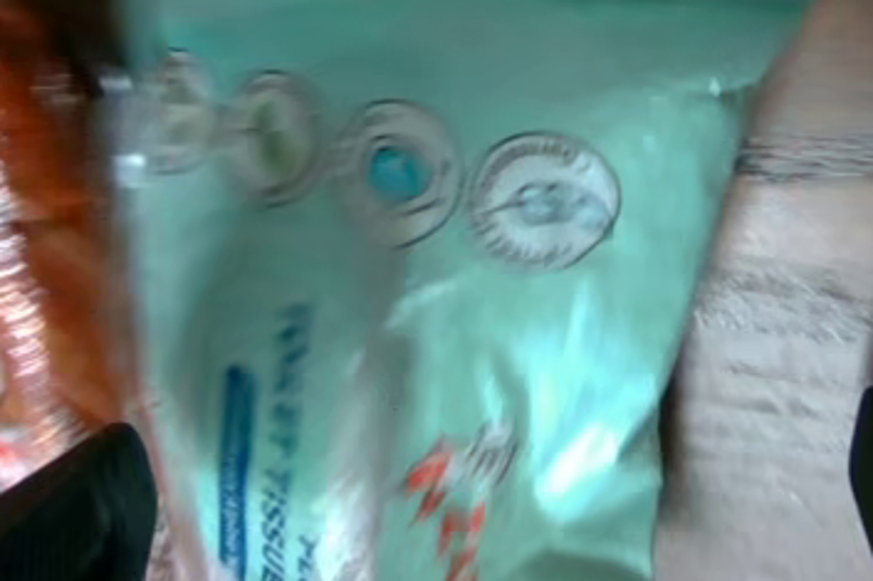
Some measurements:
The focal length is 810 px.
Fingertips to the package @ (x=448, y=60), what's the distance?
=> approx. 49 mm
